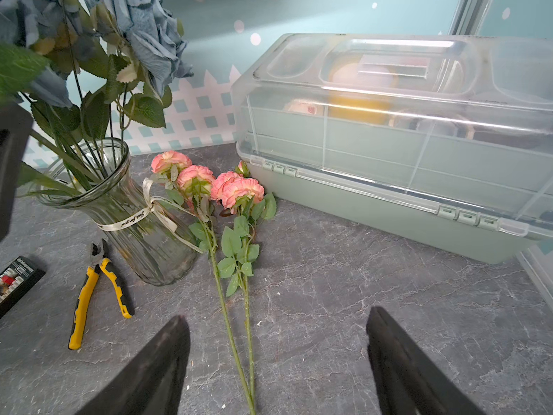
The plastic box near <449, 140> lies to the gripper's right.
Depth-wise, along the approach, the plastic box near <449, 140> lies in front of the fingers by 7.5 inches.
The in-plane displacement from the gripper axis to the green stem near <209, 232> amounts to 4.6 inches left and 6.0 inches down.
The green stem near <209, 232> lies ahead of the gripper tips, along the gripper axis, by 11.4 inches.
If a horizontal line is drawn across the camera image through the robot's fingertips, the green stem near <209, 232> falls above it.
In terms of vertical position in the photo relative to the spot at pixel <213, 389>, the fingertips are further up.
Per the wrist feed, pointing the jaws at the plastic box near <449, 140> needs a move up.
